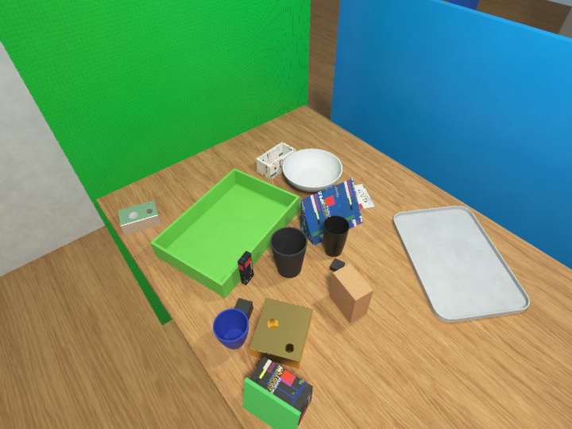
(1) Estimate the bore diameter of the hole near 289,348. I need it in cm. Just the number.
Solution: 1.7
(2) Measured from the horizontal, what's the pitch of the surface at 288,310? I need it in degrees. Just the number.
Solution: 0
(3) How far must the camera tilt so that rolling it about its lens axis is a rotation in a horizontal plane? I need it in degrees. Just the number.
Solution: 43
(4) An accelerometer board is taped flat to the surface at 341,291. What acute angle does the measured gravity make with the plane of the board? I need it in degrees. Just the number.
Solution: 0
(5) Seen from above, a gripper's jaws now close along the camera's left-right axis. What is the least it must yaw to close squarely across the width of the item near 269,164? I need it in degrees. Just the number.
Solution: 44
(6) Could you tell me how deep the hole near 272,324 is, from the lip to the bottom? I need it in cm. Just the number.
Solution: 2.7
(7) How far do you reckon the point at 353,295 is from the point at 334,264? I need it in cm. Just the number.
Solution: 14.2
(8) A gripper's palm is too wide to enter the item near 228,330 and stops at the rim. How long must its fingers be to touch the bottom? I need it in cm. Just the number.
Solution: 5.4
